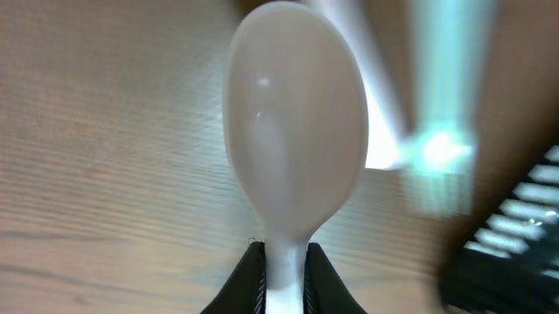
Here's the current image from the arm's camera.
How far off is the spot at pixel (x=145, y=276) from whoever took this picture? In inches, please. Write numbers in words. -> nine inches
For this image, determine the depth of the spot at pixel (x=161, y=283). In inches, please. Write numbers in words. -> nine inches
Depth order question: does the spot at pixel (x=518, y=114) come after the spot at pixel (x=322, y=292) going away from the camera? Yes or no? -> yes
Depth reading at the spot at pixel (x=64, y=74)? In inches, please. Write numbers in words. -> five inches
